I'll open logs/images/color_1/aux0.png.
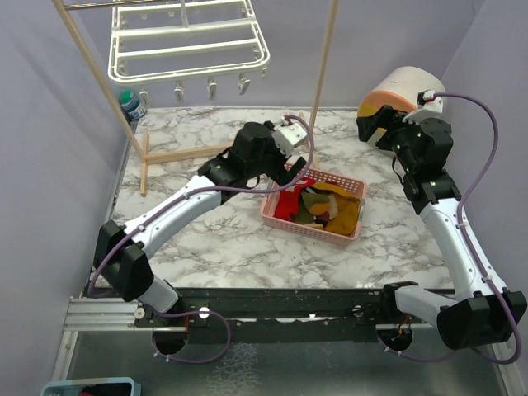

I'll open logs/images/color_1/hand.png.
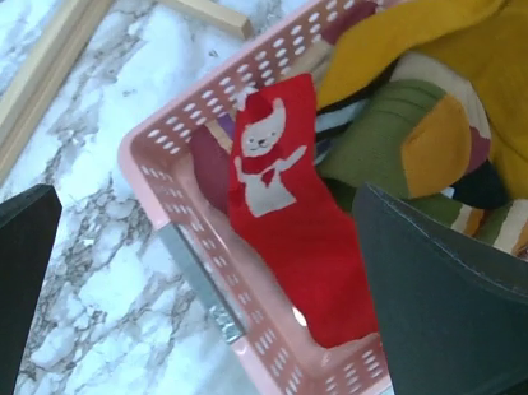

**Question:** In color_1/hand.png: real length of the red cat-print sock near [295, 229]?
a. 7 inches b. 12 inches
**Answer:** a.

